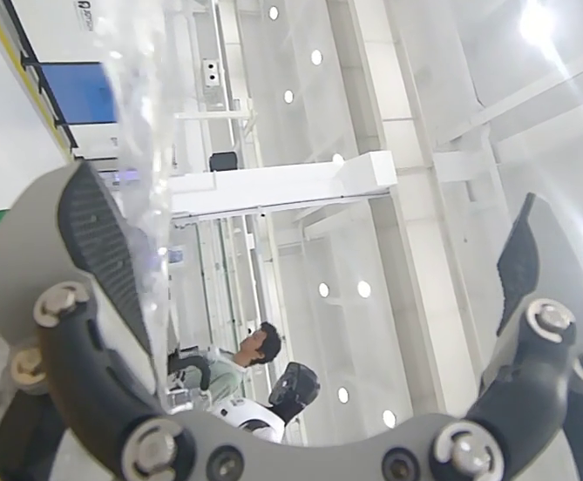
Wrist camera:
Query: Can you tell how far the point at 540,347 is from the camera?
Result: around 79 millimetres
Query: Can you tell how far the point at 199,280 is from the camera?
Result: around 7338 millimetres
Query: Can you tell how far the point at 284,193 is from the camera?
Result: around 5819 millimetres
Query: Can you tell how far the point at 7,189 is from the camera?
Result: around 3041 millimetres
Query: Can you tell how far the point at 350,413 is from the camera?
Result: around 7214 millimetres
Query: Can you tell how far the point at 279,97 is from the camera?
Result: around 7299 millimetres
